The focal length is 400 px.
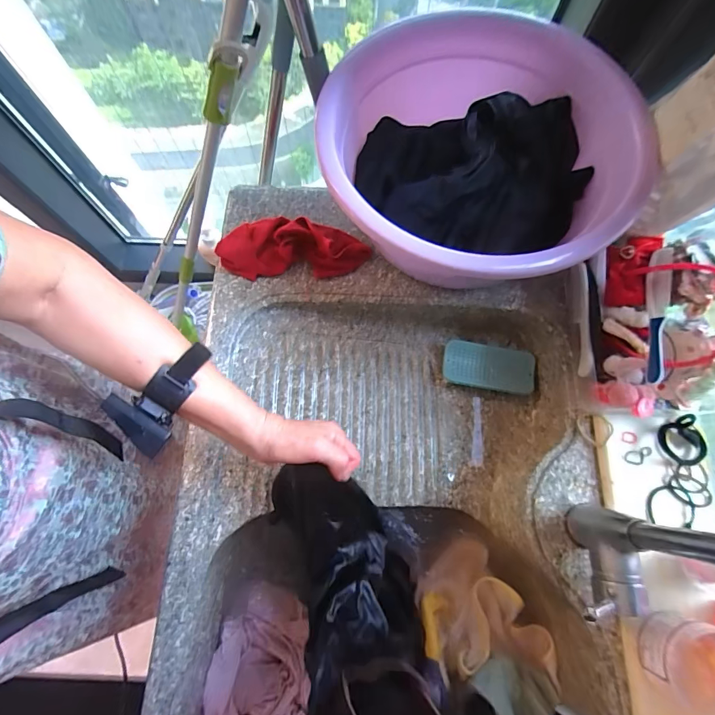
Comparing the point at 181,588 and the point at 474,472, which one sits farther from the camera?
the point at 474,472

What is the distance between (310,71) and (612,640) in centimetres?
76.4

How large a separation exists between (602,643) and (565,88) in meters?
0.691

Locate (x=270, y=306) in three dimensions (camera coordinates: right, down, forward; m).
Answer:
(-0.128, -0.075, 0.587)

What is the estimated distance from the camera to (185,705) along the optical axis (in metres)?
0.443

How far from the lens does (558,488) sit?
494mm

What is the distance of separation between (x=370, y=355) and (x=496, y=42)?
1.526ft

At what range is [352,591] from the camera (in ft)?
1.453

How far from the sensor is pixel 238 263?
565 millimetres

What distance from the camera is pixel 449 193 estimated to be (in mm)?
479

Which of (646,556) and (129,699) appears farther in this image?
(129,699)

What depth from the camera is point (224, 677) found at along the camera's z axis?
20.43 inches

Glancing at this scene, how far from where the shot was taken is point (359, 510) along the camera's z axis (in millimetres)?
456

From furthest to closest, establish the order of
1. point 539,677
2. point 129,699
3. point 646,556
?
1. point 129,699
2. point 539,677
3. point 646,556

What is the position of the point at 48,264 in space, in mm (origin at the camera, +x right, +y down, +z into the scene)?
(-242, -73, 311)

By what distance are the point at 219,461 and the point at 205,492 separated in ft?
0.132

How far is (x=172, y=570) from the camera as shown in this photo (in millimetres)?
467

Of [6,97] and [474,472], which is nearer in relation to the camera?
[474,472]

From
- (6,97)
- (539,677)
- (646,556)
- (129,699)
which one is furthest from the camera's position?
(129,699)

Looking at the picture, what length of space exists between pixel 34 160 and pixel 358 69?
2.611ft

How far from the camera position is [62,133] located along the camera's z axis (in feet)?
3.223

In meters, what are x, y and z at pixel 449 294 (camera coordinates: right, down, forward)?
(0.133, -0.091, 0.572)

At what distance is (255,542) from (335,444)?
0.270 m
